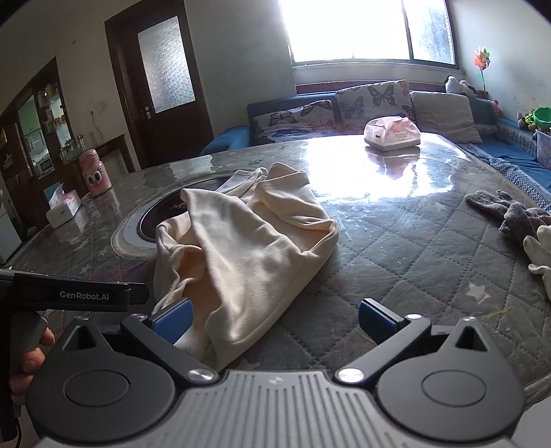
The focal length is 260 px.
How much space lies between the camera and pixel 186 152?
92.02 inches

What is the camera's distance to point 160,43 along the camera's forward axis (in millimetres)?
1814

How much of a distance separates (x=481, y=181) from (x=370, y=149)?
262 mm

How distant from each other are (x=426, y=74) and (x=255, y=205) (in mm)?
3009

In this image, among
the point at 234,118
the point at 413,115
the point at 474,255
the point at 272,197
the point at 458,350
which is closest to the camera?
the point at 458,350

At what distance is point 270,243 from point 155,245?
0.617ft

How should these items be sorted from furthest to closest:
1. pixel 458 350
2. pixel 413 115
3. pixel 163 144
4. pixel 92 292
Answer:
pixel 163 144, pixel 413 115, pixel 92 292, pixel 458 350

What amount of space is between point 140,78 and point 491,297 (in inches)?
115.76

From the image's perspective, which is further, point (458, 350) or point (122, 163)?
point (122, 163)

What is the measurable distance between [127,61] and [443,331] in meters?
2.931

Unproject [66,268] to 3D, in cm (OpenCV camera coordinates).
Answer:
(-36.5, 5.2, 33.3)

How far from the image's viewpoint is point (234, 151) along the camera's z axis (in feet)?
2.279

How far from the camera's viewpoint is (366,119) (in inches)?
65.87

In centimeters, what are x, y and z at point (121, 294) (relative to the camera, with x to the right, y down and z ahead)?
(-10.6, 3.9, 14.9)

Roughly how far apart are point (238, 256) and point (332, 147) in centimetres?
43.4

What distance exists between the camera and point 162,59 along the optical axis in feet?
6.328

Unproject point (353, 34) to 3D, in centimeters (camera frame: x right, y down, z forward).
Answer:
(84.3, -221.4, 201.8)

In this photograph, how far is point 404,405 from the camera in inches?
1.62

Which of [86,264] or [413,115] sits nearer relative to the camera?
[86,264]

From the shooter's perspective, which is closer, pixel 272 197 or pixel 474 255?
pixel 474 255

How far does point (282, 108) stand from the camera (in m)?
1.810

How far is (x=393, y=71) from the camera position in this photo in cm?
210.4

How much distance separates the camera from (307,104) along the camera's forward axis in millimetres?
1771
